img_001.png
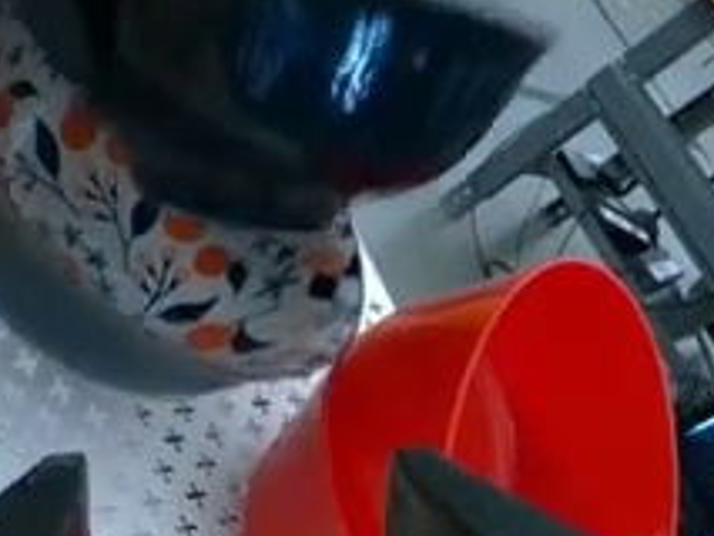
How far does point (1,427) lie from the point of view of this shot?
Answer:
Approximately 24.3 centimetres.
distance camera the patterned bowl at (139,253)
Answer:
The depth is 20.7 centimetres.
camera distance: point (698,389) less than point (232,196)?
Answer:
no
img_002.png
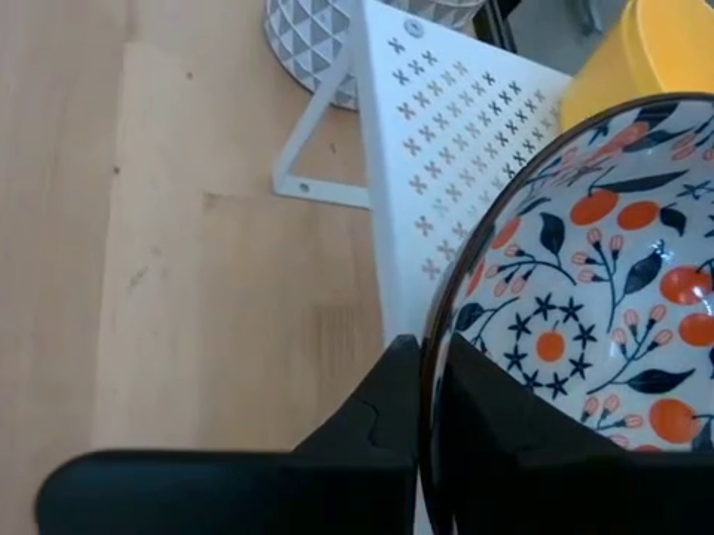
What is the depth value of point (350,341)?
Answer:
29.0 centimetres, roughly.
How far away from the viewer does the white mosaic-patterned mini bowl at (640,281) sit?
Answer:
Roughly 14.2 centimetres from the viewpoint.
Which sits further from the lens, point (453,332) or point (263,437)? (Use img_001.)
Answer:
Point (263,437) is more distant.
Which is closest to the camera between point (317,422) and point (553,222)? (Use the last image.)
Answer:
Closer: point (553,222)
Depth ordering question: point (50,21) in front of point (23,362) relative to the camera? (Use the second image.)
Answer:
no
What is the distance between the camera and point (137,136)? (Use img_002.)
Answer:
Maybe 27.8 centimetres.
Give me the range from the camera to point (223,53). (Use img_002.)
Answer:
It's roughly 32.6 centimetres from the lens.
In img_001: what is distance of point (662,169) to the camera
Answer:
Point (662,169) sits about 258.5 centimetres away.
